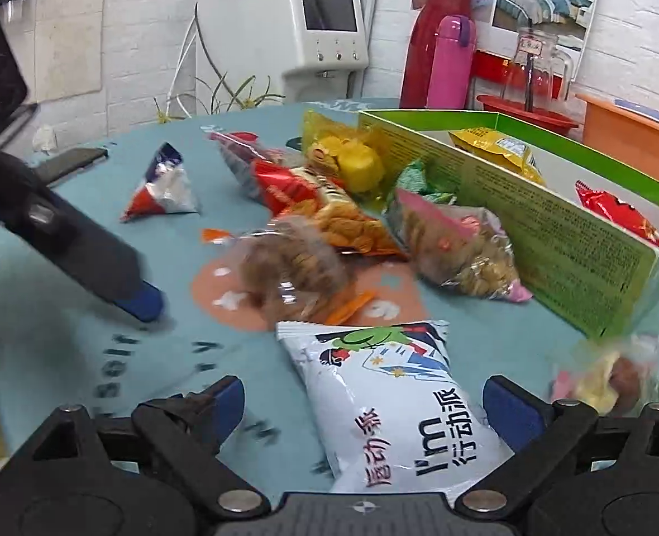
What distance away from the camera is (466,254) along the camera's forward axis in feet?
0.674

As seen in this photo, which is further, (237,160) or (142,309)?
(237,160)

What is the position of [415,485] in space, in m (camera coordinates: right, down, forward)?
(0.022, 0.059, 0.100)

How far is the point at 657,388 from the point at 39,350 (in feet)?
0.953

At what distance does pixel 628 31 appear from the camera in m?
0.497

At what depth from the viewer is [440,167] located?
280 millimetres

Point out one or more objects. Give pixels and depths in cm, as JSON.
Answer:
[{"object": "white snack packet", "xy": [391, 407], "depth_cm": 11.5}, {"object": "table", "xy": [56, 317], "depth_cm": 19.4}]

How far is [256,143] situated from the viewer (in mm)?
338

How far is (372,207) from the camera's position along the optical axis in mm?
333

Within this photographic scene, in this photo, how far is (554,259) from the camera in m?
0.216

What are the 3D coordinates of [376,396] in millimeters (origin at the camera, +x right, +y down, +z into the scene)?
(13, 38, 117)

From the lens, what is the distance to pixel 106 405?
0.497 ft

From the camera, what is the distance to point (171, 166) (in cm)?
30.0

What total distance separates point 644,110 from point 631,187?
0.252 metres

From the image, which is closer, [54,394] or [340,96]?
[54,394]

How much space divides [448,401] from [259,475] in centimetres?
7.2

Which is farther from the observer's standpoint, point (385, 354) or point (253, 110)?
point (253, 110)

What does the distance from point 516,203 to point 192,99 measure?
1093mm
